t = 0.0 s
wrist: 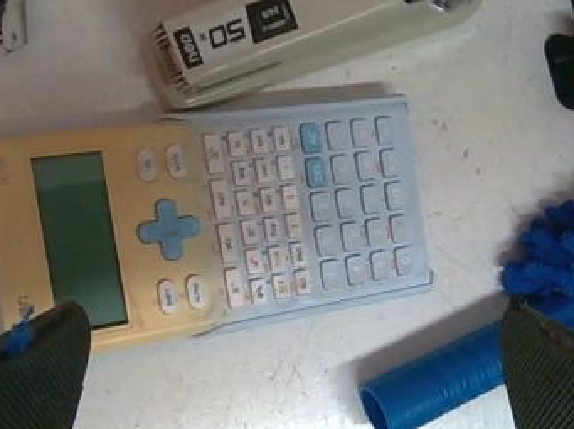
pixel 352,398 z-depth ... 27 cm
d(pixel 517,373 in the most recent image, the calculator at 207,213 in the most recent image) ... 13 cm
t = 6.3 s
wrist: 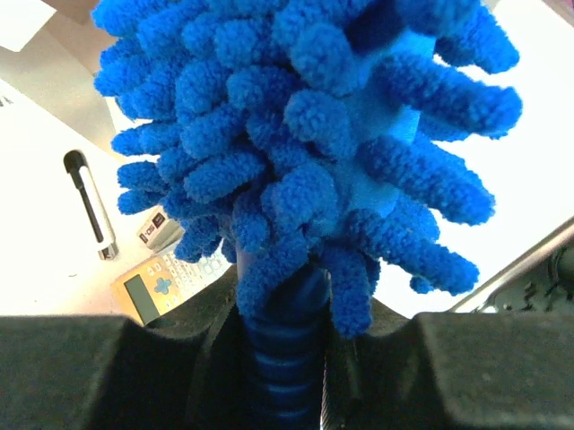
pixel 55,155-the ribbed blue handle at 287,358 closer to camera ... the ribbed blue handle at 287,358
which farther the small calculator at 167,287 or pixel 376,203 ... the small calculator at 167,287
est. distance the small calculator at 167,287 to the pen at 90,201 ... 16 cm
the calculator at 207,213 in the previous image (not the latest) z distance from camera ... 24 cm
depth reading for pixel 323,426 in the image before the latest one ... 26 cm
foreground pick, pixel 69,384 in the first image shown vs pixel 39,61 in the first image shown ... pixel 69,384 in the first image shown
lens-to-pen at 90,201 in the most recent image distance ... 46 cm
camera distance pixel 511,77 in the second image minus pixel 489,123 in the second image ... 42 cm
